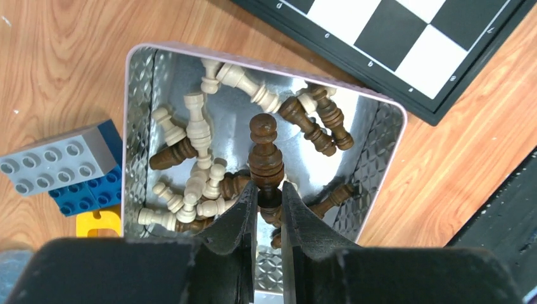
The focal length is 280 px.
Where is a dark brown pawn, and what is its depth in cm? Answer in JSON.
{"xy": [291, 111], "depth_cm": 19.3}
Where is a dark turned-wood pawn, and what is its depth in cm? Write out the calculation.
Location: (330, 114)
Edges: (323, 122), (341, 111)
Size in the image = √((341 - 323)² + (122 - 111)²) = 21 px
Real size ≈ 1.5 cm
Depth = focal length · real size / size in the image = 280 · 1.5 / 21 = 20.0 cm
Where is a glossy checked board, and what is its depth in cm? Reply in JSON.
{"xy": [415, 47], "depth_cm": 18.0}
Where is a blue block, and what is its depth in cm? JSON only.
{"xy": [103, 186], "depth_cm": 21.4}
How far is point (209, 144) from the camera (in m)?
0.209
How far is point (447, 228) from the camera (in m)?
0.266
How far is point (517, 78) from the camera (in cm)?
21.1
